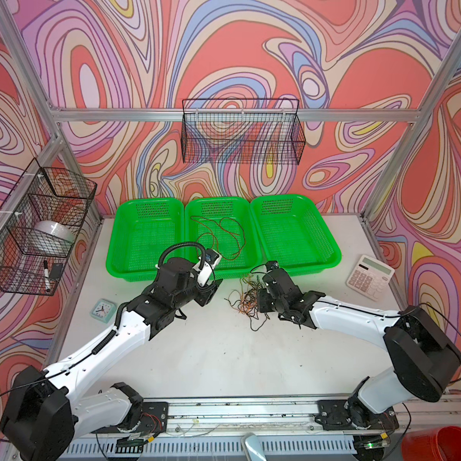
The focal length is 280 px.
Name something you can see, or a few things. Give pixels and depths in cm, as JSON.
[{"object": "white pink calculator", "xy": [365, 278], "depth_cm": 101.8}]
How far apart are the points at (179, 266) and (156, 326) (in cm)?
13.2
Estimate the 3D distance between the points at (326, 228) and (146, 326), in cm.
79.5
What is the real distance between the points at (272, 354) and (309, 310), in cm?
30.3
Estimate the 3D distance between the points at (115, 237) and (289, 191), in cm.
72.8
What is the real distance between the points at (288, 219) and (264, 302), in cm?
52.0
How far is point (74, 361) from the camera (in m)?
0.448
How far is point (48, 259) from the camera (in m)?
0.775
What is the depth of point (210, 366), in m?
0.845
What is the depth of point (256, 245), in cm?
101.6
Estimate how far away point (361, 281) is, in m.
1.009
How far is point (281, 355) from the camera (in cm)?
86.4
